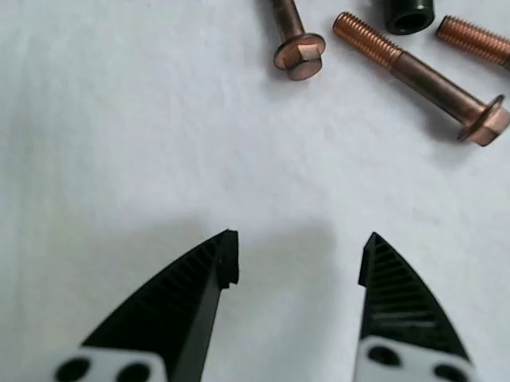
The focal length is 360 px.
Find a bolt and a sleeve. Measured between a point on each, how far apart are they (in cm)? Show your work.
Bolt: at (414, 76), depth ≈ 13.5 cm
Sleeve: at (408, 13), depth ≈ 13.1 cm
Gap across the image ≈ 2.2 cm
Depth gap = 13.5 − 13.1 = 0.4 cm
Straight-line distance = √(gap across the image² + depth gap²) = √(2.2² + 0.4²) = 2.2 cm
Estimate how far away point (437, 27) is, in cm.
14.3
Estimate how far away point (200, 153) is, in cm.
14.3
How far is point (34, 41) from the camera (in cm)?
15.6
